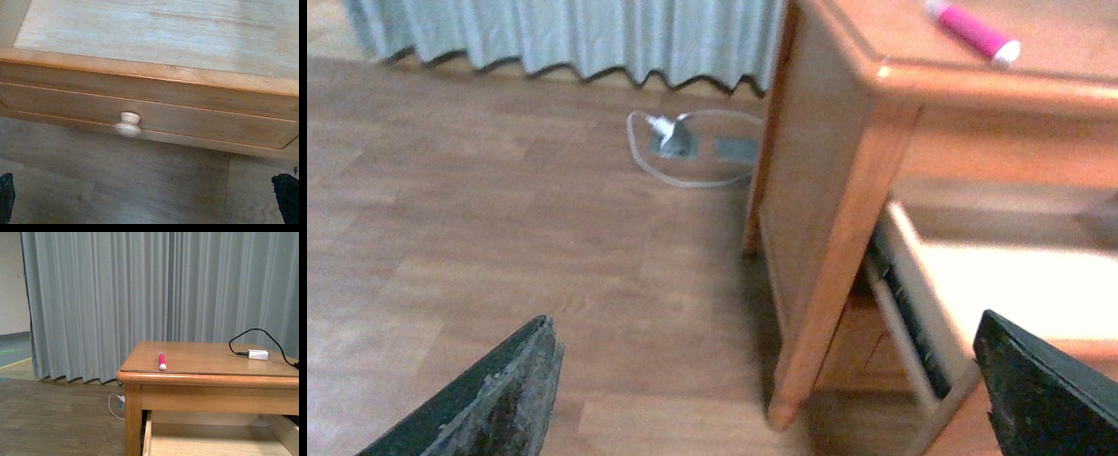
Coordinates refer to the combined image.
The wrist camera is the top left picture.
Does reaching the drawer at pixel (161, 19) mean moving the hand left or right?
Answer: right
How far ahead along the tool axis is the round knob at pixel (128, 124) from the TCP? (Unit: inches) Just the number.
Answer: 6.7
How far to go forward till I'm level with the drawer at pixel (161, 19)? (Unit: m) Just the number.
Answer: 0.311
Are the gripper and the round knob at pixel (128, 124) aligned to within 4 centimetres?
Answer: no
